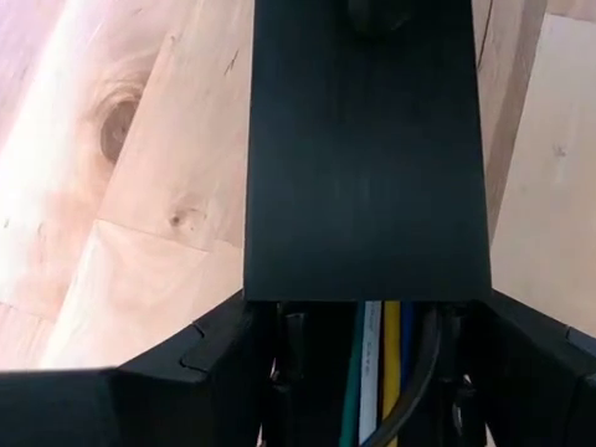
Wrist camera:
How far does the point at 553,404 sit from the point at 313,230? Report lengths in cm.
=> distance from the point at 313,230 to the point at 553,404 is roughly 5.3 centimetres
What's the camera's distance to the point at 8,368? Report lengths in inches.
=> The camera is separated from the point at 8,368 by 5.5 inches.
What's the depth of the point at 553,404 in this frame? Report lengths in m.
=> The distance between the lens and the point at 553,404 is 0.061 metres.
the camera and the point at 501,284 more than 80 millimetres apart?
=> yes
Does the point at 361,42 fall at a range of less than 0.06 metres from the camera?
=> no
